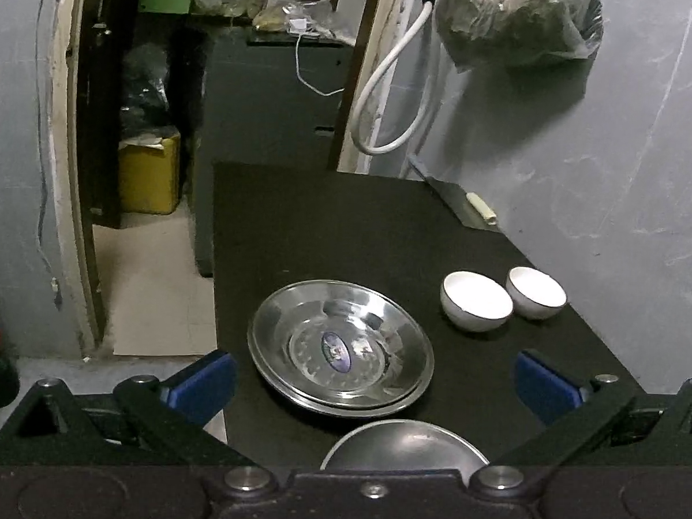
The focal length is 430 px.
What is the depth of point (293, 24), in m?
1.285
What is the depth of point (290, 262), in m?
0.505
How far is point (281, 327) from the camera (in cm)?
38.2
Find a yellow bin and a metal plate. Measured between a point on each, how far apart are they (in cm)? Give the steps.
Yellow bin: at (146, 170), depth ≈ 163.5 cm
Metal plate: at (336, 347), depth ≈ 39.2 cm
Gap across the image ≈ 102.2 cm
Depth gap = 163.5 - 39.2 = 124.3 cm
Straight-line distance = sqrt(gap across the image^2 + depth gap^2) = sqrt(102.2^2 + 124.3^2) = 160.9 cm
